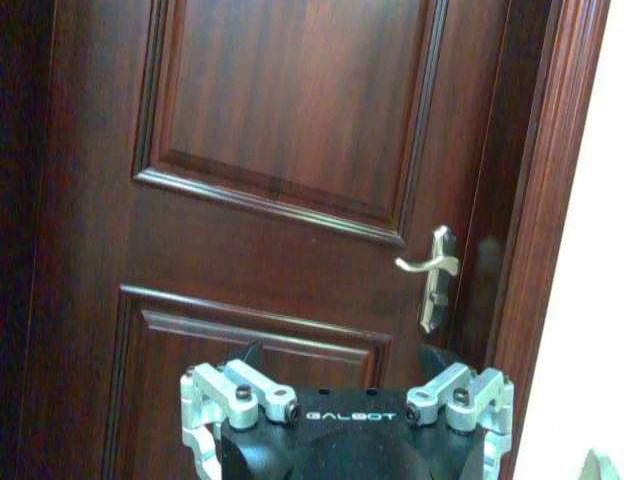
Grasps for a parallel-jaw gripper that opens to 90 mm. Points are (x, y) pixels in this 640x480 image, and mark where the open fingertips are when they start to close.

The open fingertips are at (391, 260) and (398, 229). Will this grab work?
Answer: No

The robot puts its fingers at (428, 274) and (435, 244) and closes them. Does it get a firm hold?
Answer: Yes

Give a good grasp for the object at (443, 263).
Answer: [[420, 273], [421, 249]]

